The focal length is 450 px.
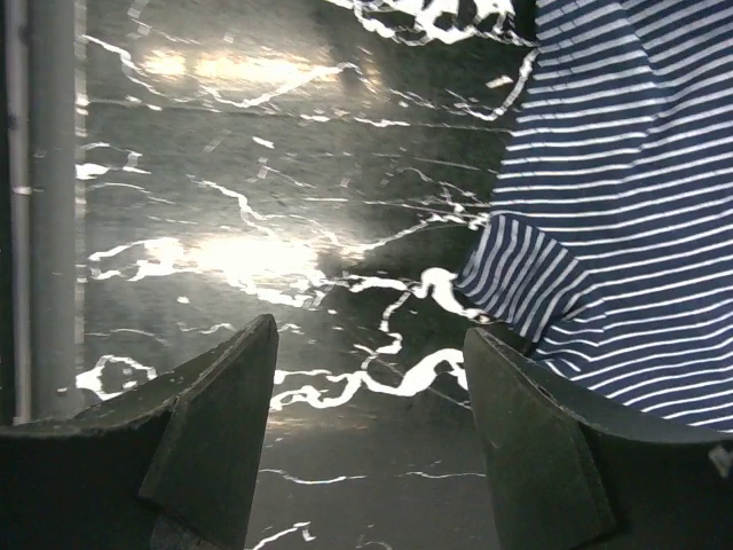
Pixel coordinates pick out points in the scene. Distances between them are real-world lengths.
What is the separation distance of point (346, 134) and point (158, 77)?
0.094 m

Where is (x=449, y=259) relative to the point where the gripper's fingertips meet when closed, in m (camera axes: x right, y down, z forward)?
(0.040, -0.029, 0.067)

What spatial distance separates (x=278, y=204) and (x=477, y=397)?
13.4cm

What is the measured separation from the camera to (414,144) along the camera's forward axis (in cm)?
21.2

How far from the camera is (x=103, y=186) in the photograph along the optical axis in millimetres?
217

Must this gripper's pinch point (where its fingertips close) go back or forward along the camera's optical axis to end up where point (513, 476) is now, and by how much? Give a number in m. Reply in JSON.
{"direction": "back", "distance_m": 0.053}

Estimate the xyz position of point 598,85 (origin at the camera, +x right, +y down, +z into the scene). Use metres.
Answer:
(0.105, -0.090, 0.206)

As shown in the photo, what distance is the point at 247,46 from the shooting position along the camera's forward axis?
209 mm

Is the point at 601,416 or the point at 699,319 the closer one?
the point at 601,416

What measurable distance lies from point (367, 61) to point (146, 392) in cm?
17.8

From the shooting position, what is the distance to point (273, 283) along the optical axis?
8.65 inches

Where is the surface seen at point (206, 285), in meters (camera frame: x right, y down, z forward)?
(-0.081, 0.003, 0.221)

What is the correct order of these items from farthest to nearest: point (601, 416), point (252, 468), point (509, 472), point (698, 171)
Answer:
1. point (698, 171)
2. point (252, 468)
3. point (509, 472)
4. point (601, 416)

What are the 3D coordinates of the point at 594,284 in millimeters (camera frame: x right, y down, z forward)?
(107, 2, 212)

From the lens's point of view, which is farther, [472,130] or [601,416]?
[472,130]

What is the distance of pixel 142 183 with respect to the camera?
217 mm

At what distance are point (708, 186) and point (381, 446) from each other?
198mm

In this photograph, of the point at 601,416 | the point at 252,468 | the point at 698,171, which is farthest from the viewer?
the point at 698,171

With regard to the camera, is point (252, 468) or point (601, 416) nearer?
point (601, 416)

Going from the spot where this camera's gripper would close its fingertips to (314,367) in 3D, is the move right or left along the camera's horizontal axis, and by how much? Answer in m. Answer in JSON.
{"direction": "left", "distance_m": 0.026}

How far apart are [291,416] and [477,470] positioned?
9.8 centimetres

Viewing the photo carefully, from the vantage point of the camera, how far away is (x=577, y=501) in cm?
6.6

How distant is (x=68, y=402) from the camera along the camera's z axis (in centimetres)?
23.8

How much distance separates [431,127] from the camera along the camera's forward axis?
211mm

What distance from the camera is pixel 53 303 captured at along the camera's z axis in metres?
0.225

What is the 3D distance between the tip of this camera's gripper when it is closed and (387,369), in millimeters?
78

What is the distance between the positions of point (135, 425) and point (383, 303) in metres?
0.157
